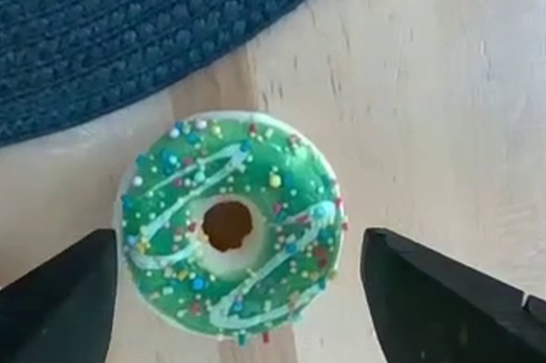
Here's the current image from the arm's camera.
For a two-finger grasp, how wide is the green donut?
About 1.8 inches.

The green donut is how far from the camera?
About 4.2 inches.

